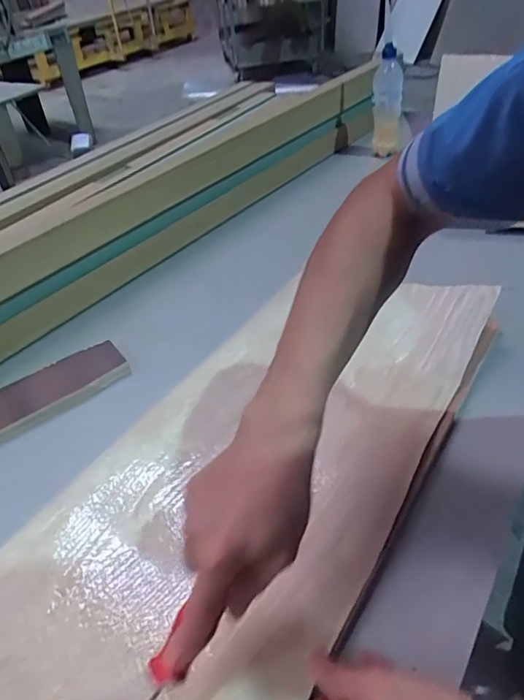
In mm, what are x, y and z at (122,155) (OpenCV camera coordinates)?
(-364, -509, 1329)

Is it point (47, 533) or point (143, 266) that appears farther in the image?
point (143, 266)

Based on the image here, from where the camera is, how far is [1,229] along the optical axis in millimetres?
1006

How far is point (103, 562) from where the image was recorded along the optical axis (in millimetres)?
473

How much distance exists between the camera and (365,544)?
0.468 metres

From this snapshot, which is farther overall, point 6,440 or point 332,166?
point 332,166

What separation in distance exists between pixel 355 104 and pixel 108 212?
744mm

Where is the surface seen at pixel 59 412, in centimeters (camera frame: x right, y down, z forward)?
(-25.7, 7.9, 64.5)

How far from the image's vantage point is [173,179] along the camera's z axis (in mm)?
862

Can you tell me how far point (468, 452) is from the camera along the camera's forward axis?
548 millimetres

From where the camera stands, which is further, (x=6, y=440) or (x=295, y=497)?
(x=6, y=440)

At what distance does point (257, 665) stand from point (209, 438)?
0.235m

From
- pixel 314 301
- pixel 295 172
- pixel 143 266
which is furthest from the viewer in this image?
pixel 295 172

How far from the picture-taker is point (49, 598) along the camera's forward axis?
450 mm

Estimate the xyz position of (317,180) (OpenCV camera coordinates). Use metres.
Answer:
(0.132, -0.400, 1.196)

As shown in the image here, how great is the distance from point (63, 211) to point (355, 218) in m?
0.858

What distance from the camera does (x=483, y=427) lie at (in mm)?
564

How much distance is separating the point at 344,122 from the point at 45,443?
3.334 feet

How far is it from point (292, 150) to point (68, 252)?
57.7 cm

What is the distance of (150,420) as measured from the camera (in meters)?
0.599

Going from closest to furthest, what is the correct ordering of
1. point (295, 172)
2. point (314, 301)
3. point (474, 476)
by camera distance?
point (314, 301) < point (474, 476) < point (295, 172)

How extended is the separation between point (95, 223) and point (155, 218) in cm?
12.0

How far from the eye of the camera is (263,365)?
0.663 meters
